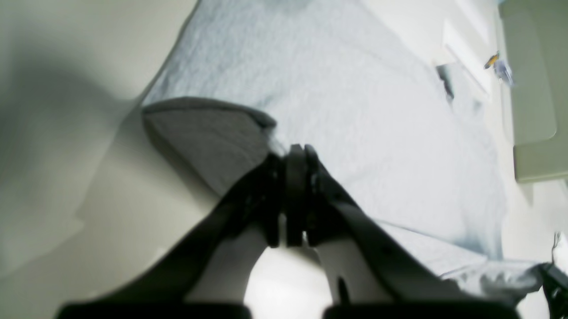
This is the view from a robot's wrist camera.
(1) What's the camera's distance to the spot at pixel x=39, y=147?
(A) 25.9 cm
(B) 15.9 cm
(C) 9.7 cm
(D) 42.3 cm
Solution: B
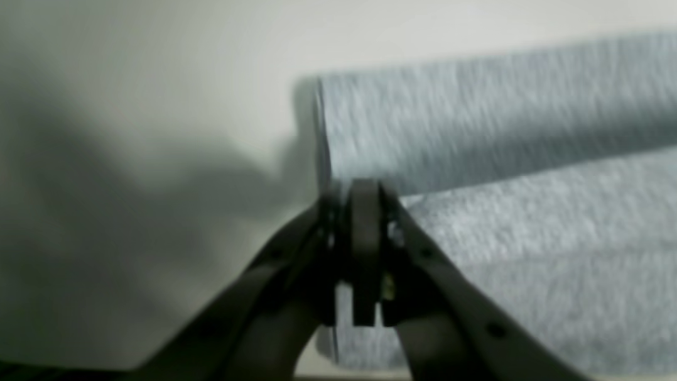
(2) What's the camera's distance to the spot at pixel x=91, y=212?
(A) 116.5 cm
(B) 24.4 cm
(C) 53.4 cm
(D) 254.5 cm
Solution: B
